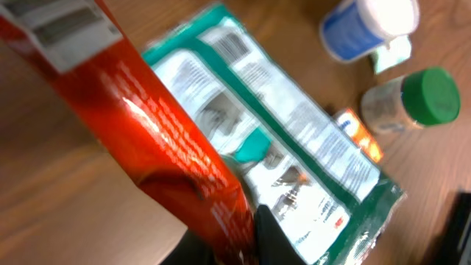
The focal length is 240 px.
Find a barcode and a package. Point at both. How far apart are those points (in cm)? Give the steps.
Barcode: pixel (229, 46), depth ≈ 25.0 cm
Package: pixel (310, 175), depth ≈ 23.5 cm
Difference across the image ≈ 15.4 cm
Depth difference = 25.0 - 23.5 = 1.5 cm
Straight-line distance = √(difference across the image² + depth difference²) = √(15.4² + 1.5²) = 15.5 cm
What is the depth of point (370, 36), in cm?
27.0
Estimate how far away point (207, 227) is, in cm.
6.5
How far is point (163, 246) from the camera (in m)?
0.214
